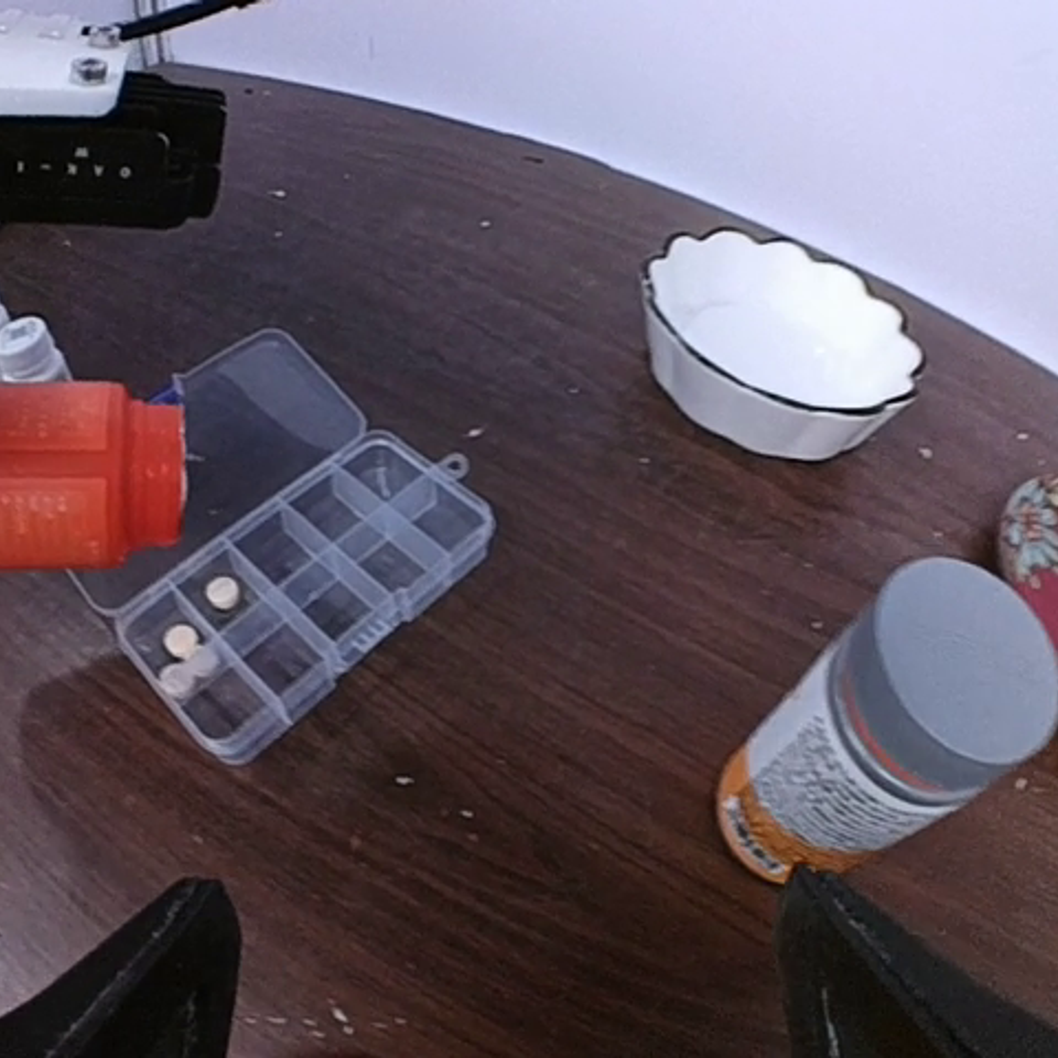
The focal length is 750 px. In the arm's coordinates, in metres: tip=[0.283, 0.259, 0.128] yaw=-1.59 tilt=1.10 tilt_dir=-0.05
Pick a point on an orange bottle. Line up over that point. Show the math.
Orange bottle: pixel (40, 474)
Where the gripper would land: (491, 983)
Gap right in the picture ≈ -0.114 m
Gap up in the picture ≈ 0.098 m
Picture right, in the arm's axes = (cos(yaw), sin(yaw)) = (cos(-1.59), sin(-1.59)) = (-0.019, -1.000)
Picture up, in the arm's axes = (-sin(yaw), cos(yaw)) = (1.000, -0.019)
Move = gap right · picture right + gap up · picture up = -0.114 · (-0.019, -1.000) + 0.098 · (1.000, -0.019) = (0.100, 0.112) m
New position = tip + move = (0.283, 0.259) + (0.100, 0.112) = (0.383, 0.371) m
Distance to move = √(0.100² + 0.112²) = 0.150 m
Already lined up (within 0.02 m)? 0.150 ≥ 0.02, so no
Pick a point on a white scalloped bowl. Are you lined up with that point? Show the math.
White scalloped bowl: pixel (776, 351)
Where the gripper would land: (491, 983)
Gap right in the picture ≈ 0.148 m
Gap up in the picture ≈ 0.277 m
Picture right, in the arm's axes = (cos(yaw), sin(yaw)) = (cos(-1.59), sin(-1.59)) = (-0.019, -1.000)
Picture up, in the arm's axes = (-sin(yaw), cos(yaw)) = (1.000, -0.019)
Move = gap right · picture right + gap up · picture up = 0.148 · (-0.019, -1.000) + 0.277 · (1.000, -0.019) = (0.274, -0.153) m
New position = tip + move = (0.283, 0.259) + (0.274, -0.153) = (0.557, 0.106) m
Distance to move = √(0.274² + (-0.153)²) = 0.314 m
Lined up (within 0.02 m)? 0.314 ≥ 0.02, so no
